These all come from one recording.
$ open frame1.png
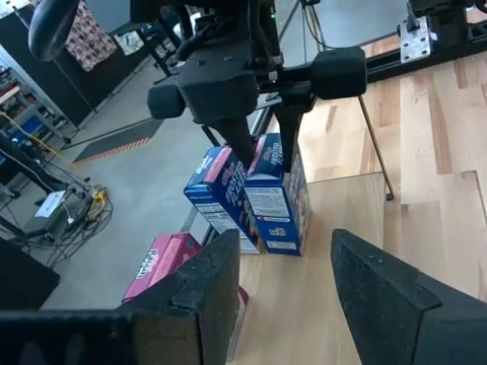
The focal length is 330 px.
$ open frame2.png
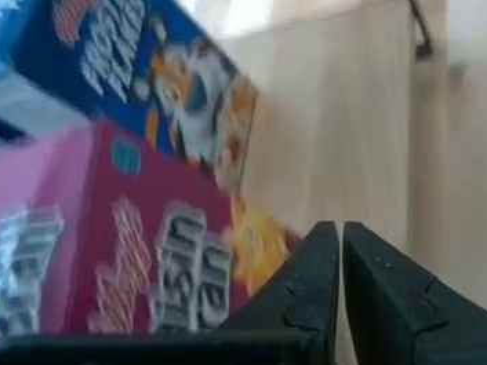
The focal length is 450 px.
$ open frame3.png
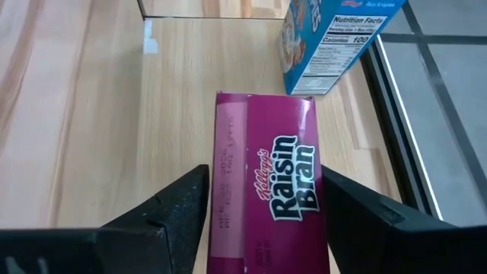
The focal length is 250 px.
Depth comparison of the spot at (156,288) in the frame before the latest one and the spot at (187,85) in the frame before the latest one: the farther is the spot at (187,85) in the frame before the latest one.
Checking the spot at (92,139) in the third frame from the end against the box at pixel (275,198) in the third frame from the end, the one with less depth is the box at pixel (275,198) in the third frame from the end.
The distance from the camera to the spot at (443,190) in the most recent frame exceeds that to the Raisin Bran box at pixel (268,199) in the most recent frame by 4 feet.
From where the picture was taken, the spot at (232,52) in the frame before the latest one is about 1 foot away.
